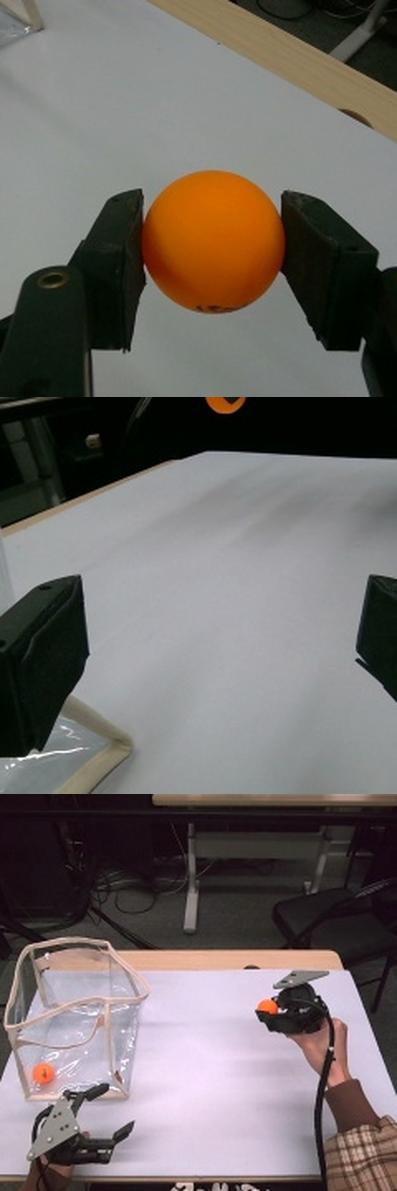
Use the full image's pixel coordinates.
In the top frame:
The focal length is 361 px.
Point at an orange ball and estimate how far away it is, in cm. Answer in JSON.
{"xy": [215, 242], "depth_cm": 8.1}
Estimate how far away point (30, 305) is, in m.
0.061
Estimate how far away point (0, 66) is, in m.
0.307
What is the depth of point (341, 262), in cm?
6.9
